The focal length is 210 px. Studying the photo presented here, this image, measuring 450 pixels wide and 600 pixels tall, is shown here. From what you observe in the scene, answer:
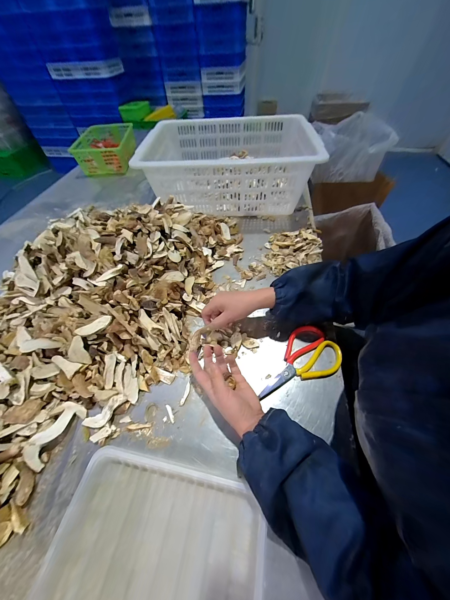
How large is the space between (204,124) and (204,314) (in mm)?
873

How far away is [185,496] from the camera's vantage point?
30.8cm

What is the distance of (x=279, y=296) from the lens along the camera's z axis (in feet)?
1.282

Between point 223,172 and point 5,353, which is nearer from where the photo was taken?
point 5,353

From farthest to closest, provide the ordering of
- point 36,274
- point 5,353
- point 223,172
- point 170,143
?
point 170,143, point 223,172, point 36,274, point 5,353

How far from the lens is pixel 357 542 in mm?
229

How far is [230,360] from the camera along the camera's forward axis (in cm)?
38.9

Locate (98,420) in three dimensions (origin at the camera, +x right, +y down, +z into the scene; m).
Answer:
(-0.218, 0.207, 0.362)

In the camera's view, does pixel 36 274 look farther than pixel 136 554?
Yes

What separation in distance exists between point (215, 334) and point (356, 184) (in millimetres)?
1309

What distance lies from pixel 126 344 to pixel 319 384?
1.237ft

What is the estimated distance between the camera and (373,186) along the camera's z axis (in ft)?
3.953

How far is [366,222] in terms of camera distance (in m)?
0.817

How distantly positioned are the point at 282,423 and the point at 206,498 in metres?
0.158

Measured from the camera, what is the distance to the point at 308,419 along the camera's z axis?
364 millimetres

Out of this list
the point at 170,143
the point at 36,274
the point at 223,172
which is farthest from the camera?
the point at 170,143

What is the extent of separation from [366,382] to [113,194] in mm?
1042

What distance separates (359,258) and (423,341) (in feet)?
0.633

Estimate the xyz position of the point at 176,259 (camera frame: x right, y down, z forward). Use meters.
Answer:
(-0.117, -0.097, 0.503)

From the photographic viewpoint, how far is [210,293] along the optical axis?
1.751ft

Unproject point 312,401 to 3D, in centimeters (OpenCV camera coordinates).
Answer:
(16.0, 18.5, 38.2)

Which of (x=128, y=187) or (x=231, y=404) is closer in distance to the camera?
(x=231, y=404)

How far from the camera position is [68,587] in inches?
10.21
